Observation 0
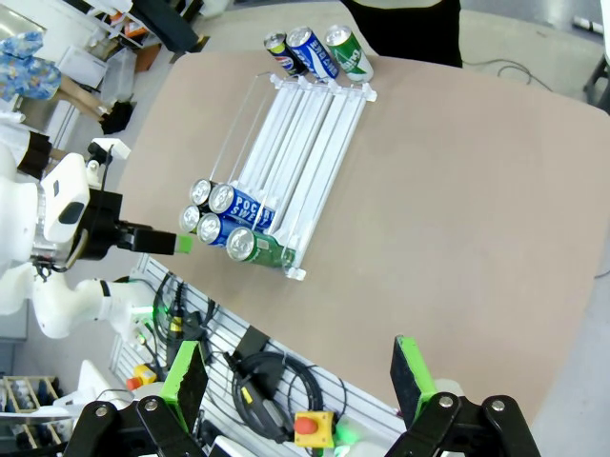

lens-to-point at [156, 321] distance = 94.4 cm
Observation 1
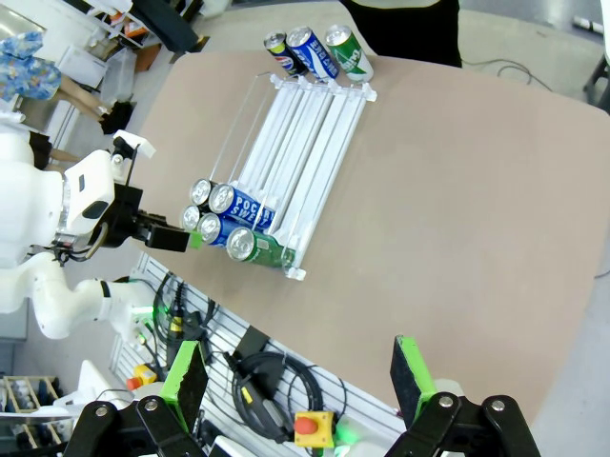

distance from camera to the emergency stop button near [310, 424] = 62.9 cm
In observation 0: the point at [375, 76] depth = 62.7 cm
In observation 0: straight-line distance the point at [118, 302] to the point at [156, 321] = 13.2 cm
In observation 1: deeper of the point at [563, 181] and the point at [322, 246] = the point at [322, 246]
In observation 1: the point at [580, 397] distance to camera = 88.6 cm
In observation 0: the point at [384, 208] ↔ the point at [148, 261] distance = 81.3 cm
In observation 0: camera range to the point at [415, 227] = 54.3 cm
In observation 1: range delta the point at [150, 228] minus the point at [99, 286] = -44.0 cm
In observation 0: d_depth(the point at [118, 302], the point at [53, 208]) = 58.9 cm
